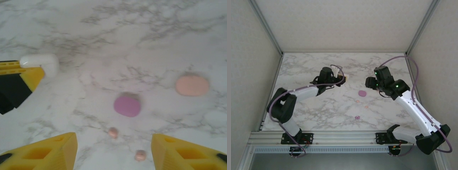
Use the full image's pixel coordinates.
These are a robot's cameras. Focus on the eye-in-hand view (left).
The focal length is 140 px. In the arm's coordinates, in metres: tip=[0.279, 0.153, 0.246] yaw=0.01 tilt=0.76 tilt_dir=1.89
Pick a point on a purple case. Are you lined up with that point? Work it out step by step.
Purple case: at (127, 105)
Where the gripper would land if lowered vertically: (143, 128)
Offset right in the picture ≈ -0.031 m
Offset up in the picture ≈ 0.049 m
Picture right, in the arm's axes = (cos(yaw), sin(yaw)) = (cos(0.01), sin(0.01)) = (1.000, 0.010)
Picture up, in the arm's axes = (-sin(yaw), cos(yaw)) = (-0.010, 1.000)
Move = offset right × picture right + offset up × picture up = -0.031 × (1.000, 0.010) + 0.049 × (-0.010, 1.000) = (-0.031, 0.049) m
New position = tip + move = (0.279, 0.153) + (-0.031, 0.049) = (0.248, 0.202) m
Length of the move = √((-0.031)² + 0.049²) = 0.058 m
Lined up (within 0.02 m)? 0.058 ≥ 0.02, so no
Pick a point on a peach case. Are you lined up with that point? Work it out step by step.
Peach case: at (191, 85)
Where the gripper would land if lowered vertically: (143, 128)
Offset right in the picture ≈ 0.102 m
Offset up in the picture ≈ 0.085 m
Picture right, in the arm's axes = (cos(yaw), sin(yaw)) = (cos(0.01), sin(0.01)) = (1.000, 0.010)
Picture up, in the arm's axes = (-sin(yaw), cos(yaw)) = (-0.010, 1.000)
Move = offset right × picture right + offset up × picture up = 0.102 × (1.000, 0.010) + 0.085 × (-0.010, 1.000) = (0.101, 0.086) m
New position = tip + move = (0.279, 0.153) + (0.101, 0.086) = (0.380, 0.239) m
Length of the move = √(0.101² + 0.086²) = 0.133 m
Lined up (within 0.02 m)? 0.133 ≥ 0.02, so no
